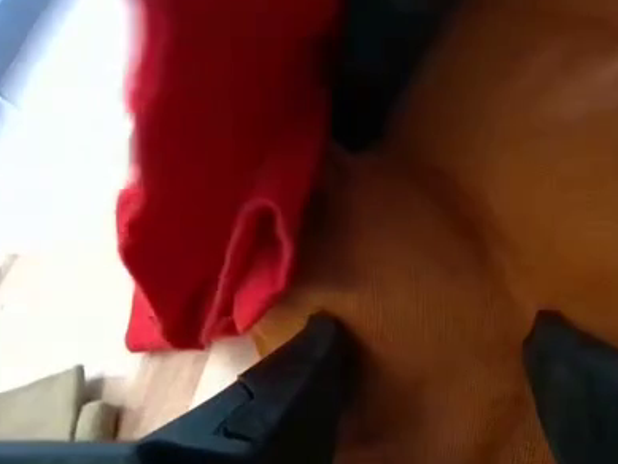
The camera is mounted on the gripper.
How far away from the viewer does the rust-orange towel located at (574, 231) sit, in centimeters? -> 10.1 centimeters
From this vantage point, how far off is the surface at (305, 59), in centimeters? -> 11.2 centimeters
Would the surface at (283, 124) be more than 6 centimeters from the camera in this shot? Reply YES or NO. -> YES
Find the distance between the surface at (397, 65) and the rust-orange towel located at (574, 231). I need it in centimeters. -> 5.5 centimeters
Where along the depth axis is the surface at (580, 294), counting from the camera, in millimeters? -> 99 millimeters
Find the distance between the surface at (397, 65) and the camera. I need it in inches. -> 4.7 inches
